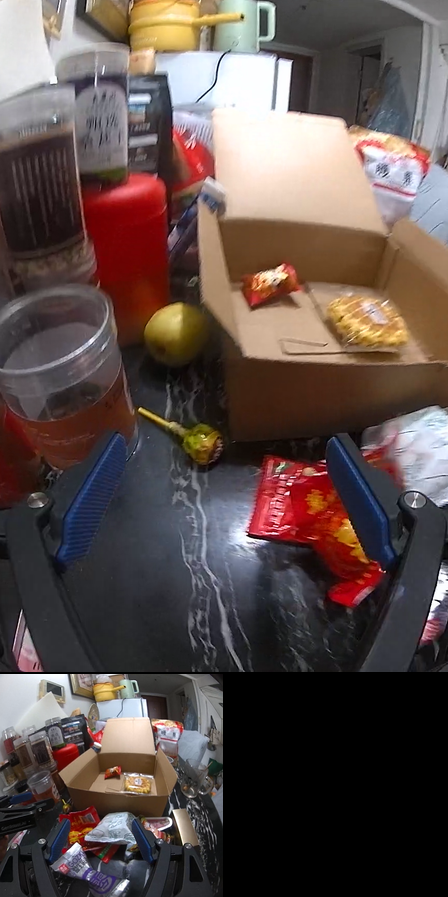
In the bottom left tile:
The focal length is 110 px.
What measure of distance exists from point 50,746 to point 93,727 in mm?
475

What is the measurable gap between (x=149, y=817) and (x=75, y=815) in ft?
0.546

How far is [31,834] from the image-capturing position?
0.215 meters

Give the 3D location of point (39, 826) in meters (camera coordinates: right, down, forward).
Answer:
(-0.213, 0.119, 0.242)

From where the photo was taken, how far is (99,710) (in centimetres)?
90.7

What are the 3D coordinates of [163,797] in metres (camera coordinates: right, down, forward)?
(0.104, 0.023, 0.192)

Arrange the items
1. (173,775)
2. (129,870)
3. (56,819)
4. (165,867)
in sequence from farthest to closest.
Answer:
(56,819) → (173,775) → (129,870) → (165,867)

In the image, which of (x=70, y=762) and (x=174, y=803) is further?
(x=70, y=762)

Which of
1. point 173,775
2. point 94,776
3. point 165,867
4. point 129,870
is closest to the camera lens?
point 165,867

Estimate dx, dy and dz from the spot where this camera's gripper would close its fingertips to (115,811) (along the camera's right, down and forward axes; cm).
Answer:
(2.2, 1.8, 11.7)

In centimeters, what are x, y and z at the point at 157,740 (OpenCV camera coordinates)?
(23.7, -22.7, 46.3)

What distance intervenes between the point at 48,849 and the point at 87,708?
3.816ft

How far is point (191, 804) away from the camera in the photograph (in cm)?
26.6

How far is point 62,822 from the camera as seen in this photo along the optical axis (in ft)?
0.318

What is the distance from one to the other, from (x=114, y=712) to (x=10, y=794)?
108.5cm

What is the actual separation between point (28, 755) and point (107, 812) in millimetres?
305

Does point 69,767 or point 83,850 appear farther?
point 69,767

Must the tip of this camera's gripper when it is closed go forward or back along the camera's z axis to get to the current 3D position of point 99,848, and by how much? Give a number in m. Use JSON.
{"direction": "forward", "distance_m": 0.049}

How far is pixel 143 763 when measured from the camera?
0.400 meters

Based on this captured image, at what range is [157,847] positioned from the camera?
70 millimetres

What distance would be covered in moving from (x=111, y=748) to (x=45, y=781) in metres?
0.283

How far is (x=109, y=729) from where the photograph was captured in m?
0.466

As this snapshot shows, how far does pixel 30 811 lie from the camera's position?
97 mm

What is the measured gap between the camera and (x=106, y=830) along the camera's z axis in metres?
0.165

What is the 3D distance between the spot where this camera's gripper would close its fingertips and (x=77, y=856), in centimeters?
8.5

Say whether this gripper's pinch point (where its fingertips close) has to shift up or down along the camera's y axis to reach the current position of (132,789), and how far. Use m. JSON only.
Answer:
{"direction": "up", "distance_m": 0.032}

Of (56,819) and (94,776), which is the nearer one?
(56,819)
